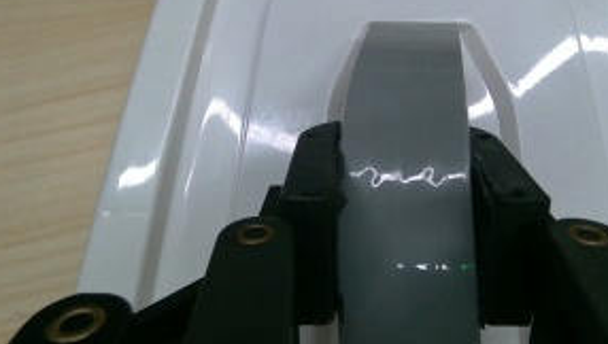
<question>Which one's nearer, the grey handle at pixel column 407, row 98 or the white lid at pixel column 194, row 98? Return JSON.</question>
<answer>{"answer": "grey handle"}</answer>
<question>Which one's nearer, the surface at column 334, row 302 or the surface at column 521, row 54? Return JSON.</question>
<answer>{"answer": "surface at column 334, row 302"}</answer>
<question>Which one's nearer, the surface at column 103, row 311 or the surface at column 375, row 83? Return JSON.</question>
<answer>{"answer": "surface at column 103, row 311"}</answer>
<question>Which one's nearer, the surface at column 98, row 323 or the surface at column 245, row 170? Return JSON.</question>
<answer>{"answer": "surface at column 98, row 323"}</answer>
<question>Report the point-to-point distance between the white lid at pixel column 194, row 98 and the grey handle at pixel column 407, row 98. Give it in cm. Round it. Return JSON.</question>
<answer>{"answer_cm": 10}</answer>
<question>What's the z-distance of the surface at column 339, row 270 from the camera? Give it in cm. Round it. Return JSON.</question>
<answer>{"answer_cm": 8}</answer>
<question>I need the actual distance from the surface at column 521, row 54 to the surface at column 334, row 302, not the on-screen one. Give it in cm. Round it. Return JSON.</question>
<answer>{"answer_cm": 13}</answer>
